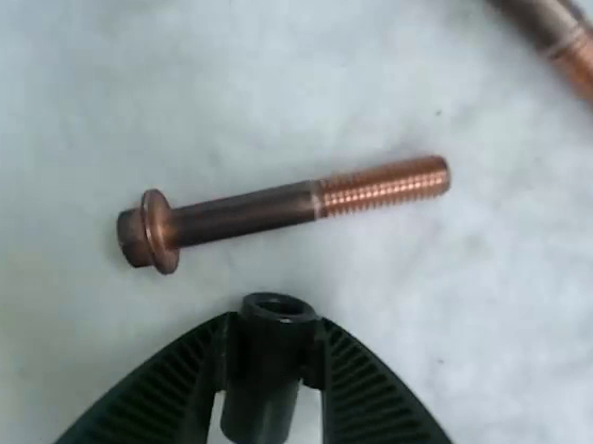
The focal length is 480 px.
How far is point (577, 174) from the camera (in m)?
0.102
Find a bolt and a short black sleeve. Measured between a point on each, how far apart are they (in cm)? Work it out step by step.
Bolt: at (279, 210), depth ~ 10.9 cm
Short black sleeve: at (265, 370), depth ~ 11.3 cm
Offset in the image plane ~ 3.7 cm
Depth offset = 11.3 - 10.9 = 0.4 cm
Total distance = sqrt(offset in the image plane**2 + depth offset**2) = sqrt(3.7**2 + 0.4**2) = 3.7 cm
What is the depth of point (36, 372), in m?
0.145
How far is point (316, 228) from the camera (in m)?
0.118
